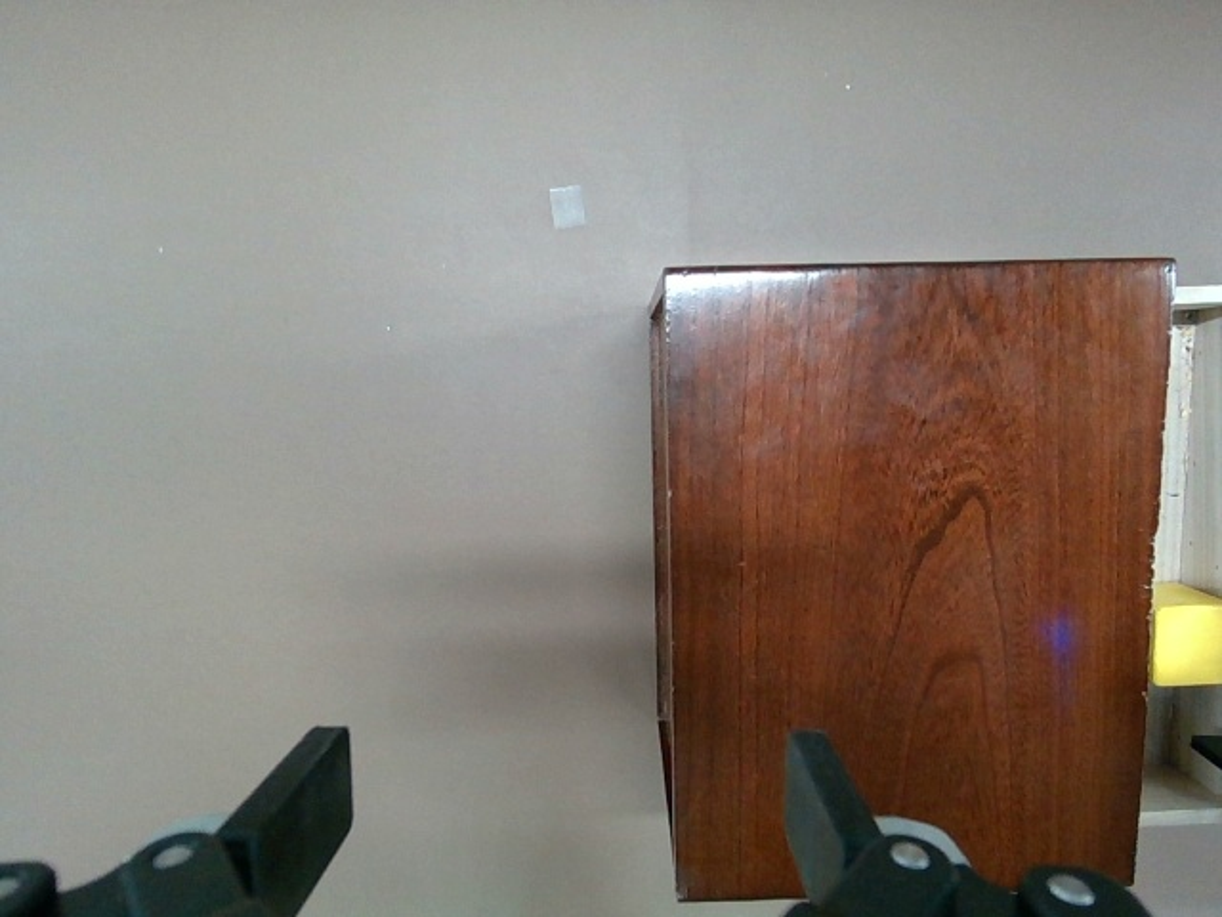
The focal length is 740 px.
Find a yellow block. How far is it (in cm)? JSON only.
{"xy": [1186, 635], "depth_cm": 43.4}
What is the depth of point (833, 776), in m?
0.128
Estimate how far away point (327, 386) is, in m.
0.577
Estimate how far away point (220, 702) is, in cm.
60.8
